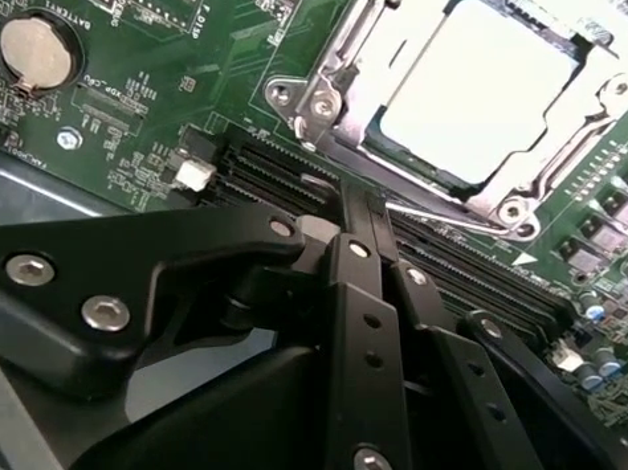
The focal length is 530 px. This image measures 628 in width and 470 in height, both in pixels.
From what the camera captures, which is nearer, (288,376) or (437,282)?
(288,376)

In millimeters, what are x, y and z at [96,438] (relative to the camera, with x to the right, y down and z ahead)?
(-28, 26, 66)

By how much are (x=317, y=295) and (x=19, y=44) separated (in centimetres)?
11.4

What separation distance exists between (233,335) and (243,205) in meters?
0.028

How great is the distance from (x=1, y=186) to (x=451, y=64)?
14.1 centimetres

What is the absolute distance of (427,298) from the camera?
0.117 meters

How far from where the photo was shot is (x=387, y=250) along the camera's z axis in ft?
0.420

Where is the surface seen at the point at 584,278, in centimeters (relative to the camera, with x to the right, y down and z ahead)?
(9.8, 1.6, 18.9)

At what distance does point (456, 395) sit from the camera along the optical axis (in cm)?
8.5

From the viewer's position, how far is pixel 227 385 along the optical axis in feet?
0.245

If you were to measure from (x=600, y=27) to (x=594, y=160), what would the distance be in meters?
0.042

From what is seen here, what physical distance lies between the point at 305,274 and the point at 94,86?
9.7 centimetres

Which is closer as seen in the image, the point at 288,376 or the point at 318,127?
the point at 288,376

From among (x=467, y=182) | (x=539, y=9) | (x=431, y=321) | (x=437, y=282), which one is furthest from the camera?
(x=437, y=282)

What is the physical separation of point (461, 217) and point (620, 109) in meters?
0.055

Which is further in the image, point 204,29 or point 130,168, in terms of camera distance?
point 130,168

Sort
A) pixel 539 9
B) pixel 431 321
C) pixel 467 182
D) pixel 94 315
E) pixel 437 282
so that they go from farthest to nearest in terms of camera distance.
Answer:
pixel 437 282
pixel 467 182
pixel 539 9
pixel 431 321
pixel 94 315

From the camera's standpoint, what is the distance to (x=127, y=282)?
0.077 metres

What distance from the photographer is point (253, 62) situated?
153mm

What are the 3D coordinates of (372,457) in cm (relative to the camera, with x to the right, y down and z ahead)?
(0.7, 2.8, 6.4)

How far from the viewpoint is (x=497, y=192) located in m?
0.165

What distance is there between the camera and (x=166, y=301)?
3.50 inches

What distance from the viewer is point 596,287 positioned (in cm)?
19.2
